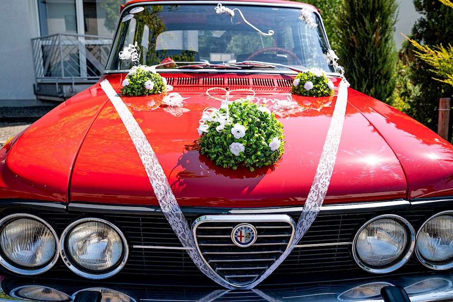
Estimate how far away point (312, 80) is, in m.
2.680
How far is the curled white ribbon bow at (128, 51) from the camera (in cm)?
304.3
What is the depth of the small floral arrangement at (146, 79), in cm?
261.1
